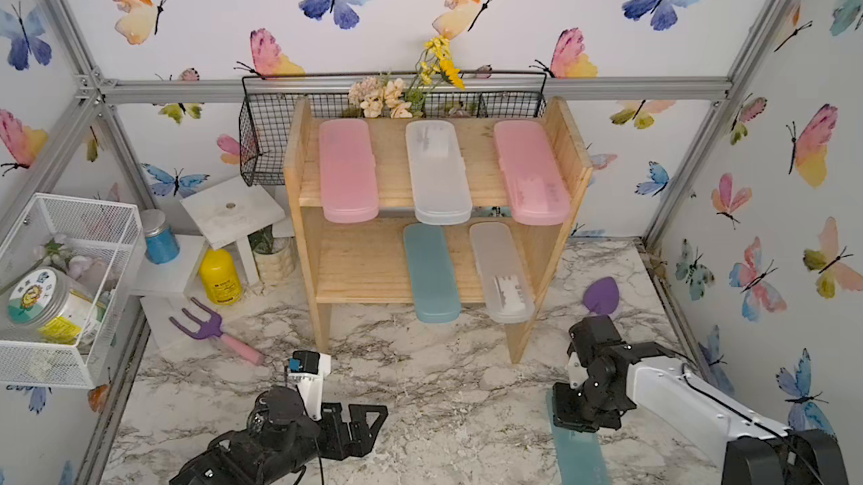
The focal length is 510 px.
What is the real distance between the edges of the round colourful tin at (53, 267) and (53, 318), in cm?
6.8
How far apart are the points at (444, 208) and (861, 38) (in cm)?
63.6
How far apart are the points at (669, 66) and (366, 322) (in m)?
0.76
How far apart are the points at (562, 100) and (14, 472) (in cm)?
98.1
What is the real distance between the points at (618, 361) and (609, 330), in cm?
9.4
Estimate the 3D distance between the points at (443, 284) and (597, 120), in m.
0.51
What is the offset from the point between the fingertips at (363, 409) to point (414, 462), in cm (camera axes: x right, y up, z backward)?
8.4, -12.4, -12.7
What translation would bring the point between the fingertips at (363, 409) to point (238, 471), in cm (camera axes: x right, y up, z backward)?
-13.9, -3.2, 17.1
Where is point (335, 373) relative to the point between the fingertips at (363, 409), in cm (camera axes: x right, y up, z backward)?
-6.4, 1.4, -24.1
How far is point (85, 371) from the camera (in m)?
0.65
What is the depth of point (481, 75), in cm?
97.1
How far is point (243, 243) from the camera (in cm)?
105.4
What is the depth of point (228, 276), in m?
1.04
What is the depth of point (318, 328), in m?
0.93
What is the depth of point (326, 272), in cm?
89.6
